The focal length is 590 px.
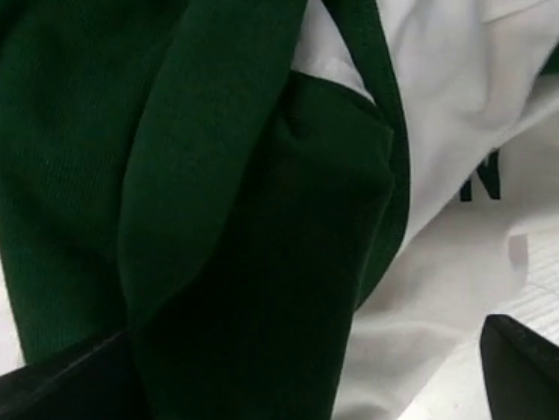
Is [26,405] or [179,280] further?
[179,280]

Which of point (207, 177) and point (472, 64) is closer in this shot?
point (207, 177)

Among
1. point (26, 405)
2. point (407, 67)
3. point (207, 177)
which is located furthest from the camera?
point (407, 67)

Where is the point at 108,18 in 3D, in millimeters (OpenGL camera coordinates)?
(-37, 41, -136)

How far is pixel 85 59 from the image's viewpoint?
0.447 feet

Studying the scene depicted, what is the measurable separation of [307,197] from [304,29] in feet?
0.135

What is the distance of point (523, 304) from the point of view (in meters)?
0.248

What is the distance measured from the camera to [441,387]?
0.260 metres

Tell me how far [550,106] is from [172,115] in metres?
0.128

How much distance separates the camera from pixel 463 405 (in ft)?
0.868

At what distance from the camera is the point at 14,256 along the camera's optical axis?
0.465ft

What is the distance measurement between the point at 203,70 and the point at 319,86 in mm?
31

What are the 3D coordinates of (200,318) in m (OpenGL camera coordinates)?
(-0.019, -0.026, -0.141)

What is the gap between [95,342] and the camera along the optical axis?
0.121m

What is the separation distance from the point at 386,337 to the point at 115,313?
112mm

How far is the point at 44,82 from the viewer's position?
13.5 centimetres

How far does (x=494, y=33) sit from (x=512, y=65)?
0.011 metres

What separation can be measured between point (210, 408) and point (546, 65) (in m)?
0.144

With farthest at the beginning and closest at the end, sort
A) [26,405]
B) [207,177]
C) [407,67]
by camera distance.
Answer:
[407,67]
[207,177]
[26,405]

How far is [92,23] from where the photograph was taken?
0.136 meters

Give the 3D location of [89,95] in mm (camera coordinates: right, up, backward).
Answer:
(-41, 25, -136)

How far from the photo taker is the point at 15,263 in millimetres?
142

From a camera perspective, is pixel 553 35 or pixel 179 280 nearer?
pixel 179 280
